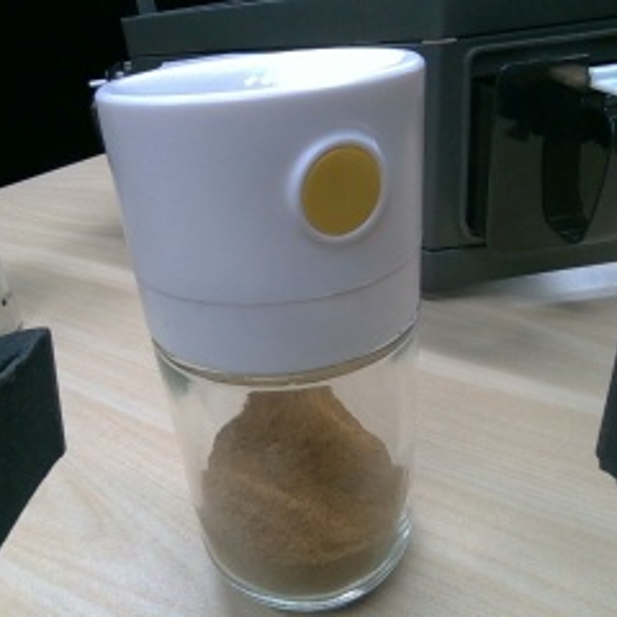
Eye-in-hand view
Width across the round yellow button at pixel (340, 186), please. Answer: 1.4 centimetres
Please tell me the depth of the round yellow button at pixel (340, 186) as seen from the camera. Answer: 8.7 centimetres
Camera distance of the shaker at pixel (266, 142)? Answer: 8.2 centimetres
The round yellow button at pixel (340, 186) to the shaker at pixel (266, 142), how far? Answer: 1.4 centimetres
